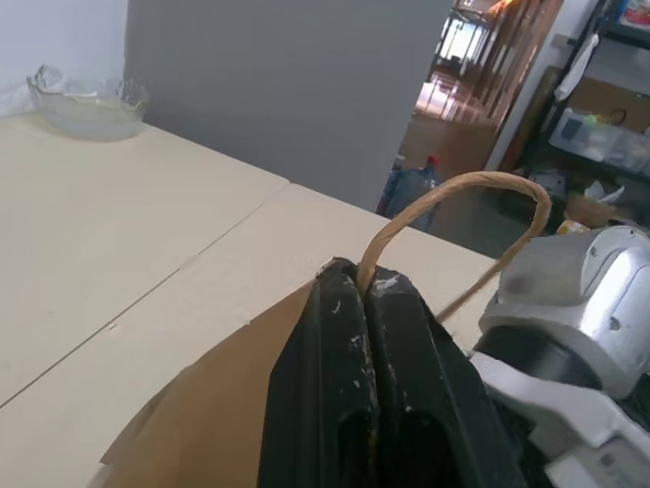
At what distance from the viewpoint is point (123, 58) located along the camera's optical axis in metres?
0.738

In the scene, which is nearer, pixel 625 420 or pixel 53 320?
pixel 625 420

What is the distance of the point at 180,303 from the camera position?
0.375m

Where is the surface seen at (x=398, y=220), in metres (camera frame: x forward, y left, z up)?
(0.104, -0.018, 0.005)

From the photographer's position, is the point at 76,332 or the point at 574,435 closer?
the point at 574,435

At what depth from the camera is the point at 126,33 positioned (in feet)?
2.376

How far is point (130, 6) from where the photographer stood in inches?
27.91

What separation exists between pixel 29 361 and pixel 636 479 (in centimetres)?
32.9

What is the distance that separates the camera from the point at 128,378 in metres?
0.296

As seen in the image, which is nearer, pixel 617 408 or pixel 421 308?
pixel 421 308

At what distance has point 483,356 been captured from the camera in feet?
0.519

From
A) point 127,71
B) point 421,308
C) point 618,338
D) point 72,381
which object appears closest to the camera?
point 421,308

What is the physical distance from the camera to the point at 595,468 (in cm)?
11.7

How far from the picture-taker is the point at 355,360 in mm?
63

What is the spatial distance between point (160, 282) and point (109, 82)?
48.7 cm

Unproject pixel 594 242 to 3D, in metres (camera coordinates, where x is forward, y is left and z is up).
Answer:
(0.172, -0.108, 0.000)

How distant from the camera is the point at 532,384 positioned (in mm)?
138

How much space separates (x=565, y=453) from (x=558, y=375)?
0.041 meters

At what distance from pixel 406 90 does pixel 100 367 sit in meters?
0.711

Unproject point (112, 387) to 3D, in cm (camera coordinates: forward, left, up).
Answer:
(28.7, 14.3, -9.7)

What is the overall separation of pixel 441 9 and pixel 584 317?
2.415 ft

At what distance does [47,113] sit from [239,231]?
1.104 ft

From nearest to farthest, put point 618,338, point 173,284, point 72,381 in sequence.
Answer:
point 618,338 < point 72,381 < point 173,284
